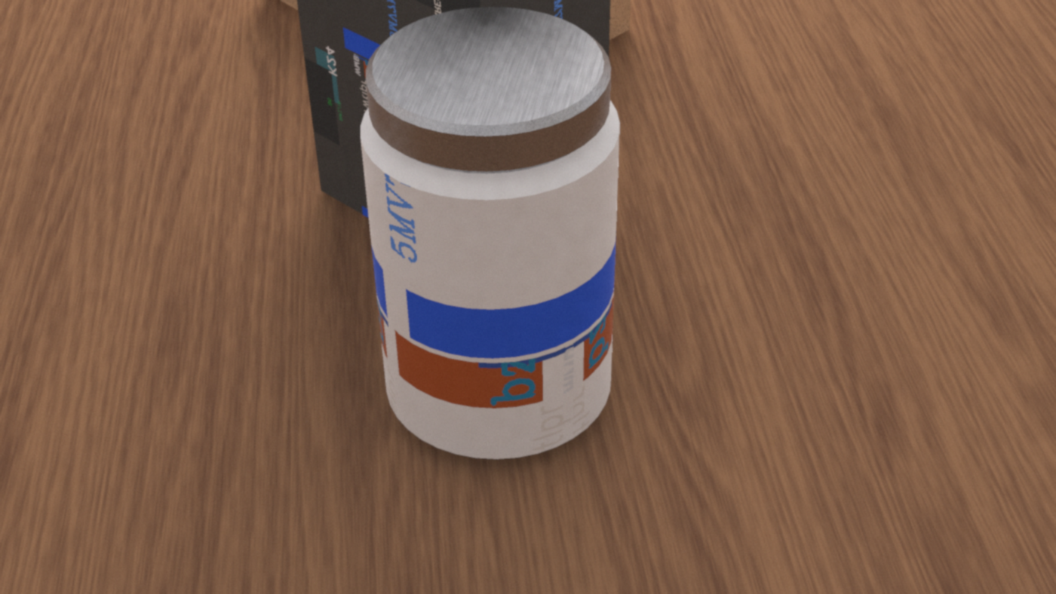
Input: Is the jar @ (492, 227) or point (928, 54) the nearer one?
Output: jar @ (492, 227)
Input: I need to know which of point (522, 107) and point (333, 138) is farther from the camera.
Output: point (333, 138)
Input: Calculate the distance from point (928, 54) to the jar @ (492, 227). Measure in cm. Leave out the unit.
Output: 32.7
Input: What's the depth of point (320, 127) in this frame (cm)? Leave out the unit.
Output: 53.6
